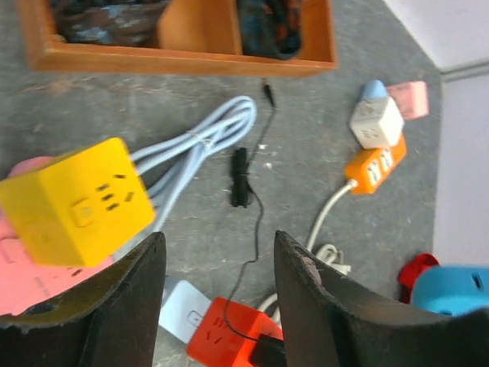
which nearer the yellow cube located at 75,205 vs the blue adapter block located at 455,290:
blue adapter block
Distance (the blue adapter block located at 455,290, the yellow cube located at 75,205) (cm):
18.0
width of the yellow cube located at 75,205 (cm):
7.9
